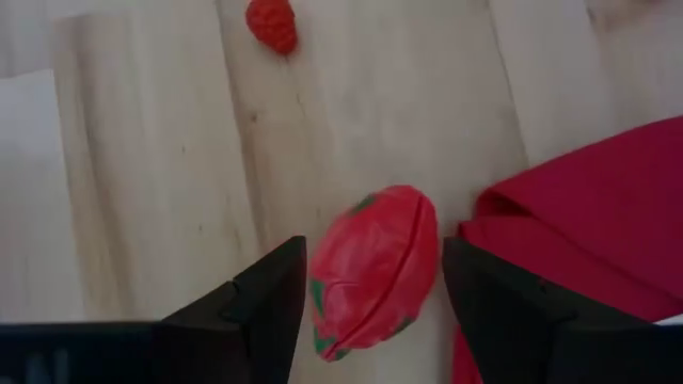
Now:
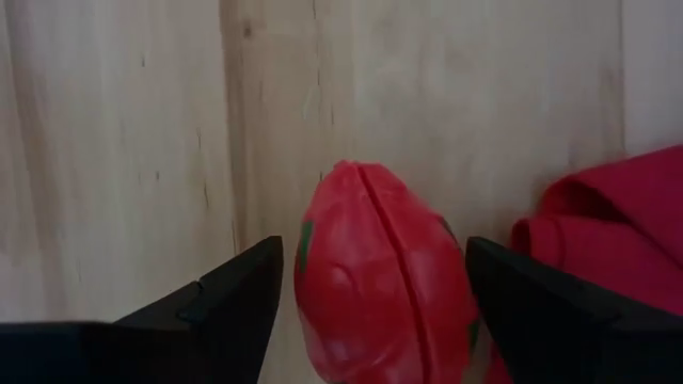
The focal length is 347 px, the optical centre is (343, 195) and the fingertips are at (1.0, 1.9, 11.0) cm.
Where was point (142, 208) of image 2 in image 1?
[190, 254]
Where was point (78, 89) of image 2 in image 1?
[139, 175]
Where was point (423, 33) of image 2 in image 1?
[375, 103]
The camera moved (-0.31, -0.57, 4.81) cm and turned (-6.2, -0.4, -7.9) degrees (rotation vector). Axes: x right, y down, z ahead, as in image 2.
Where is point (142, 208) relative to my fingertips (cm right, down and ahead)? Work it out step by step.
Same point in image 1: (190, 254)
Lens distortion: small
With the camera's turn undone = (190, 254) rotated by (6.2, 0.4, 7.9) degrees = (190, 195)
Shift in x = 190 - 142 = 48 px
Pixels from centre = 190 - 343 = -153 px
Depth = (focal length · move right - pixels from centre · move ahead) / shift = (347 · (-0.31) - (-153) · 4.81) / 48 = (-107.57 - (-735.93)) / 48 = 628.36 / 48 = 13.1 cm
Right of the camera = (x - centre x) · depth / focal length = (142 - 343) · 13.1 / 347 = -7.6 cm
Down from the camera = (y - centre y) · depth / focal length = (208 - 195) · 13.1 / 347 = 0.5 cm
Offset = (right, down, depth) - fingertips = (-7.6, 0.5, 13.1) - (1.0, 1.9, 11.0) = (-8.6, -1.4, 2.1) cm
Between the fingers? no
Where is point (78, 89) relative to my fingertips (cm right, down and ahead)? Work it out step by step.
Same point in image 1: (139, 175)
Lens distortion: small
With the camera's turn undone = (139, 175) rotated by (6.2, 0.4, 7.9) degrees = (146, 109)
Shift in x = 146 - 78 = 68 px
Pixels from centre = 146 - 343 = -197 px
Depth = (focal length · move right - pixels from centre · move ahead) / shift = (347 · (-0.31) - (-197) · 4.81) / 68 = (-107.57 - (-947.57)) / 68 = 840 / 68 = 12.4 cm
Right of the camera ≈ -9.6 cm
Down from the camera ≈ -3.9 cm
Offset = (right, down, depth) - fingertips = (-9.6, -3.9, 12.4) - (1.0, 1.9, 11.0) = (-10.6, -5.8, 1.4) cm
Between the fingers? no
